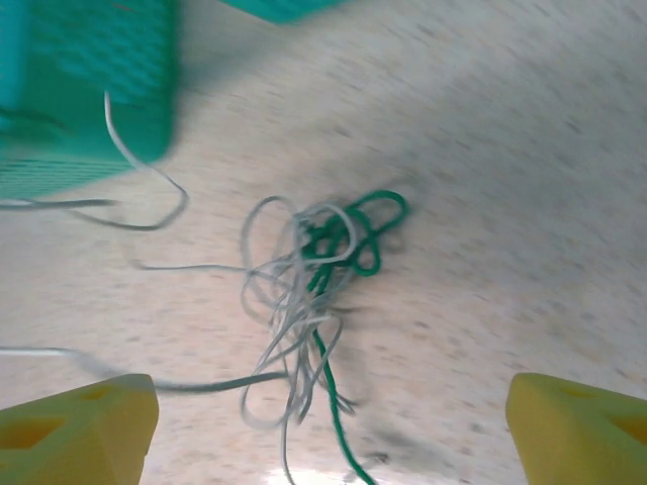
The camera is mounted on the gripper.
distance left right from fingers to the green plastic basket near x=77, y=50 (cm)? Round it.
11 cm left
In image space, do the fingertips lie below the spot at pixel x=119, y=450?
no
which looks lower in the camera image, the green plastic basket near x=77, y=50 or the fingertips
the fingertips
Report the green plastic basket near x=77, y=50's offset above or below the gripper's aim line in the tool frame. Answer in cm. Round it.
7 cm up
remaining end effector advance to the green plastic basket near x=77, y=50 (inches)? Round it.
5 in
